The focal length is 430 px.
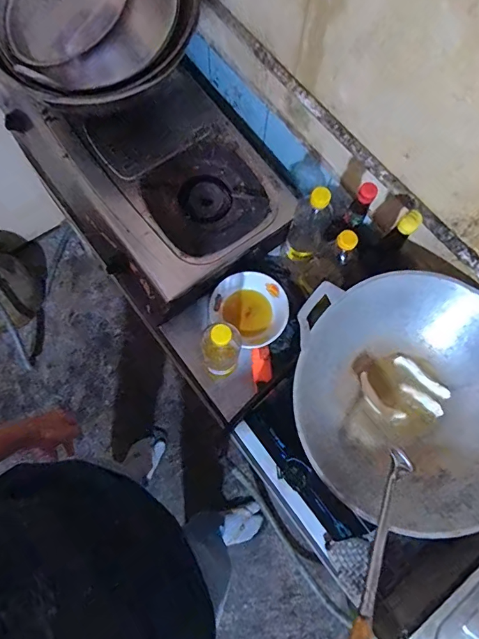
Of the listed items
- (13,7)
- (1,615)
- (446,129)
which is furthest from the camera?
(13,7)

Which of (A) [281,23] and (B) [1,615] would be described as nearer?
(B) [1,615]

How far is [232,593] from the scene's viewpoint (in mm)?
1287

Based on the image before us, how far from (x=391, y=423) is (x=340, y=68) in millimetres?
593

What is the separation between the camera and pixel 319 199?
0.716 m

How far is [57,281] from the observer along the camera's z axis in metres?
1.435

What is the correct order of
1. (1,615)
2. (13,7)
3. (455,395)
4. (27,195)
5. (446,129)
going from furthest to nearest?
(27,195), (13,7), (455,395), (446,129), (1,615)

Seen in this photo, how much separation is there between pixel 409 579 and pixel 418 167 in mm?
703

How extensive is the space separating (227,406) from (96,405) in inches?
27.43

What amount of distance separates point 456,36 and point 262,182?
416 mm

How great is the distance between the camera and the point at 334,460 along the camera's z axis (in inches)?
25.87

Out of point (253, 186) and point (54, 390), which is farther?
point (54, 390)

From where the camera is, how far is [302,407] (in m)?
0.640

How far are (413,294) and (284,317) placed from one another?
248mm

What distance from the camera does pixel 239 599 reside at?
1.284m

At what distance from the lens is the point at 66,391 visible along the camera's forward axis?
139.0 cm

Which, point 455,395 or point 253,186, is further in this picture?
point 253,186

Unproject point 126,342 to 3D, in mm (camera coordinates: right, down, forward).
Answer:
(-387, 77, 1455)

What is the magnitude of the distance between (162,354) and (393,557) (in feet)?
3.006

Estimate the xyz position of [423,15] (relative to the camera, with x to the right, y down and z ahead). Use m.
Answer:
(0.236, -0.390, 0.547)

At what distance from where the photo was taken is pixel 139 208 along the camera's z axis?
0.827m

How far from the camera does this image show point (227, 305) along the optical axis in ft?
2.934

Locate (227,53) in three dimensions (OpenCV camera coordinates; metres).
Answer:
(-0.026, -0.581, 0.931)
